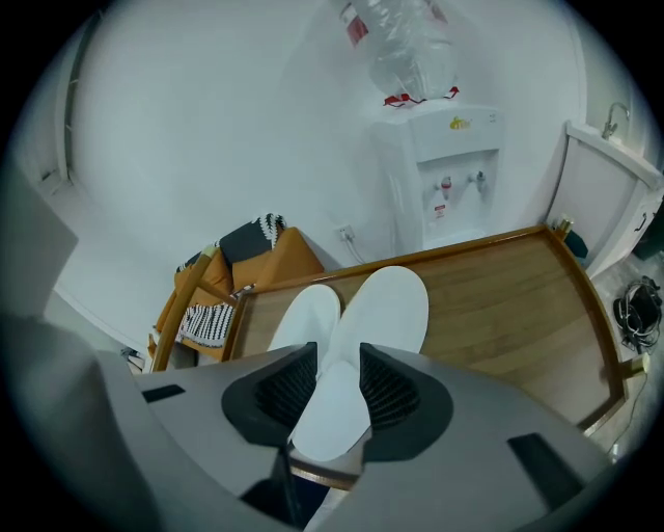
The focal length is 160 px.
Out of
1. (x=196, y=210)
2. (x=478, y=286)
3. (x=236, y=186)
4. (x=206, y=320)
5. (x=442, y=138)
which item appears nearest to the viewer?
(x=478, y=286)

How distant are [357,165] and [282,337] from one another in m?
0.65

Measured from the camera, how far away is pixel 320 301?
0.829 ft

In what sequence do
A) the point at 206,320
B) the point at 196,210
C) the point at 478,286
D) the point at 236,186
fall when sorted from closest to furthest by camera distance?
1. the point at 478,286
2. the point at 236,186
3. the point at 196,210
4. the point at 206,320

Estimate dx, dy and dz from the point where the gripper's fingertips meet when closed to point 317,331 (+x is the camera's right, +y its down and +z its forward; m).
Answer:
(-0.017, 0.044, 0.117)

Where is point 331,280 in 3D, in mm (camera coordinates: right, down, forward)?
(-5, 23, 277)

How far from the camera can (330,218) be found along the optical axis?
30.78 inches

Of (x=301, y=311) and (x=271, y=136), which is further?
(x=271, y=136)

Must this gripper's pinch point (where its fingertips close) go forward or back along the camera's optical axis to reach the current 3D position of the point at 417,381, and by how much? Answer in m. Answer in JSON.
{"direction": "back", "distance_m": 0.054}

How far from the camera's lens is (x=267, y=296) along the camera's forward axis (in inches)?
12.85

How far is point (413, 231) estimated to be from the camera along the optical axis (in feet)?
1.55

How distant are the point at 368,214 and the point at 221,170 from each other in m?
0.77

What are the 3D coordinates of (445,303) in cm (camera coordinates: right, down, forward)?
(14.6, 4.9, 17.8)

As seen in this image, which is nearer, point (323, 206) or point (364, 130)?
point (364, 130)

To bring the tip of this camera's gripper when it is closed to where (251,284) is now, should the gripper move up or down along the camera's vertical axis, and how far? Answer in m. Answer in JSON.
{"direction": "down", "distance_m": 0.049}

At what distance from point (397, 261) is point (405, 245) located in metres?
0.55

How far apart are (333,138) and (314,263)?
26.53 inches

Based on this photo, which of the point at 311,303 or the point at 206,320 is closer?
the point at 311,303

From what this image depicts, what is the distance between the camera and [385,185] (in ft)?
2.02

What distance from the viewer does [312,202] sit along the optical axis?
72.1 centimetres

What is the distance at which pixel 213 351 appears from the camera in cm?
74.8

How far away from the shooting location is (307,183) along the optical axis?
649mm

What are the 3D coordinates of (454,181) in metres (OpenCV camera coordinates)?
(0.320, -0.227, 0.325)

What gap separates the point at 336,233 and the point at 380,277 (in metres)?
0.66

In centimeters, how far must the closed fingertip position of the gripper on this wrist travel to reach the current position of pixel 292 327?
15.7

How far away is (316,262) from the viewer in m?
1.00

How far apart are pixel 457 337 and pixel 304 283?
25.4cm
